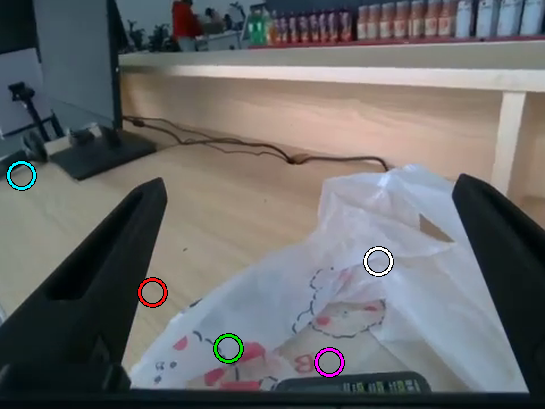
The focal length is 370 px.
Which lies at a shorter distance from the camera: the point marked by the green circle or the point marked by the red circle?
point marked by the green circle
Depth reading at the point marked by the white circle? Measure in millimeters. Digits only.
323
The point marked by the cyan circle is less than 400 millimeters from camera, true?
No.
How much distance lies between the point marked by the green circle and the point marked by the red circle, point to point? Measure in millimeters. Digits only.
165
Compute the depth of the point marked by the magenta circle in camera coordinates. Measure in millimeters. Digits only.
286
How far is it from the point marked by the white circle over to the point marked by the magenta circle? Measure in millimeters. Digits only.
95
